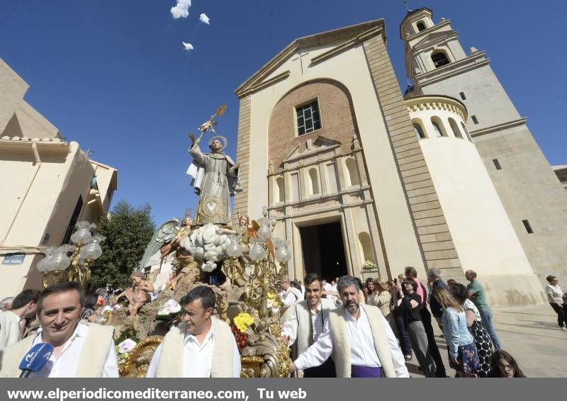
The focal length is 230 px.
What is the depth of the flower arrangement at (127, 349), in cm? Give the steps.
Endpoints: (117, 355), (137, 342)
Physical span ≈ 30.6 cm
Span in the image = √((137 - 117)² + (355 - 342)²) = 24 px
Depth = focal length · physical span / span in the image = 230 · 30.6 / 24 = 293.2 cm
